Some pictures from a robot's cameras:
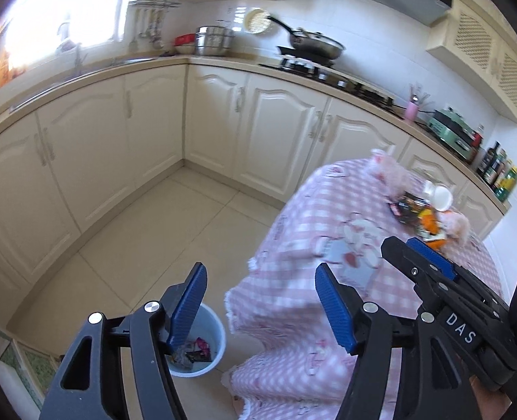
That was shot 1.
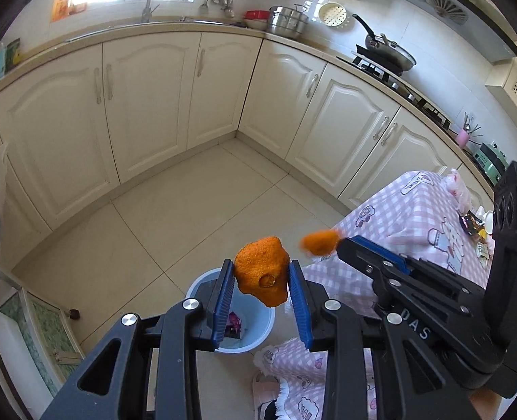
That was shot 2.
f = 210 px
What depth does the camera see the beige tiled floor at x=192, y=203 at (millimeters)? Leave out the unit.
1008
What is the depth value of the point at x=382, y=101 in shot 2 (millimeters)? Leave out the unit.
747
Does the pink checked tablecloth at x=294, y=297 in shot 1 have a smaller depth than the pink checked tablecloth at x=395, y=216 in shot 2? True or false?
True.
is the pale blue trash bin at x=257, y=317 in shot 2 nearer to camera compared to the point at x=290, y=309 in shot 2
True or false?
False.
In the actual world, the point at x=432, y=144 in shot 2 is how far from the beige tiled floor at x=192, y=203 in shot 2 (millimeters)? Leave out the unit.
1207
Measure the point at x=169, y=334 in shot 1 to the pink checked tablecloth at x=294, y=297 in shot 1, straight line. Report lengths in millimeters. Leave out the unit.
198
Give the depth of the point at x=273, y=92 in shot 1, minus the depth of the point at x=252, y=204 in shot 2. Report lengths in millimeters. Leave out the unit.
-222
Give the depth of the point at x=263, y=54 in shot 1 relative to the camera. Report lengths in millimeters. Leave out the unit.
1237
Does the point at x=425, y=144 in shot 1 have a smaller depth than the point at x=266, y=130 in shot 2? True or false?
True.
